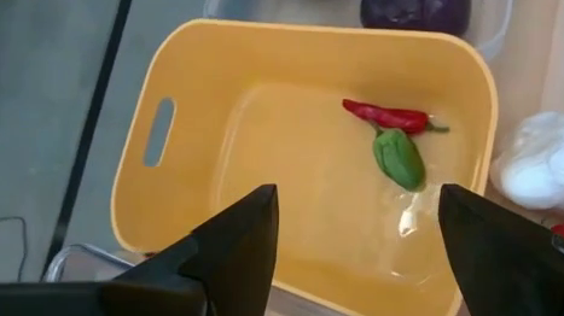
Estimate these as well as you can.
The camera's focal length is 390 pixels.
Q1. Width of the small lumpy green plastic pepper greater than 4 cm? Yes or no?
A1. No.

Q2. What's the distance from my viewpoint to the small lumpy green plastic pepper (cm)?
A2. 23.5 cm.

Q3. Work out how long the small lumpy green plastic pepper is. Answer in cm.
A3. 4.1 cm.

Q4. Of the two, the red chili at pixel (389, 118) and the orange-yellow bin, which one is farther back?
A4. The orange-yellow bin.

